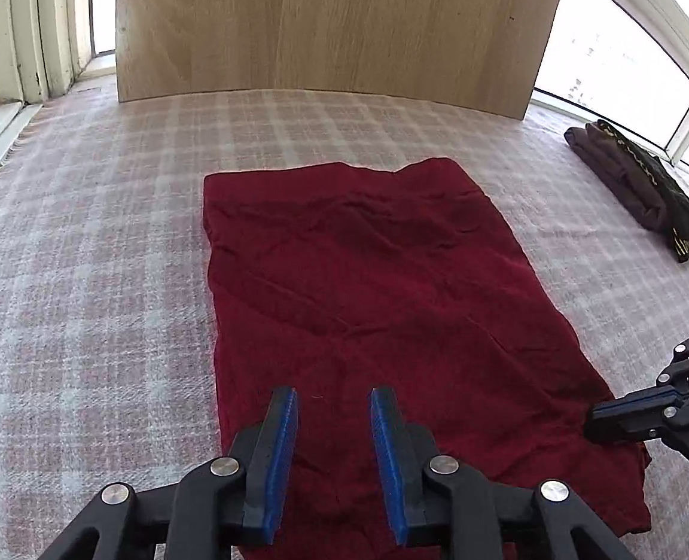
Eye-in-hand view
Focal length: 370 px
[request] Estimate the camera's range to the spot at pixel (252, 326). In centimeters, please. Use a full sentence.
[reply] In this image, the depth of the spot at pixel (252, 326) is roughly 15.9 centimeters.
[request] Depth estimate for the spot at pixel (216, 189), please. In centimeters, please. Use a full sentence.
[reply] Measured from the camera, the spot at pixel (216, 189) is 19.8 centimeters away.
[request] How far back from the lens is the spot at pixel (95, 326) in centimeters? Use a full sentence.
[reply] From the lens, the spot at pixel (95, 326) is about 15.5 centimeters away.
[request] Distance of the spot at pixel (633, 429) from the lens in centimeters? Use a full sentence.
[reply] Looking through the camera, the spot at pixel (633, 429) is about 12.5 centimeters away.
[request] How much further from the camera does the spot at pixel (551, 17) appear to be than the spot at pixel (475, 283) in centimeters? Use a full sentence.
[reply] Along the optical axis, the spot at pixel (551, 17) lies beyond the spot at pixel (475, 283) by 16.0 centimeters.
[request] Can you tell how far the spot at pixel (65, 343) is from the camera in centimeters? Use a full sentence.
[reply] The range from the camera to the spot at pixel (65, 343) is 14.5 centimeters.
[request] Find the real distance, not the image one, between the spot at pixel (252, 326) and the spot at pixel (475, 283). In centimeters, please. Use a full sentence.
[reply] Measured point to point, the spot at pixel (252, 326) and the spot at pixel (475, 283) are 12.9 centimeters apart.
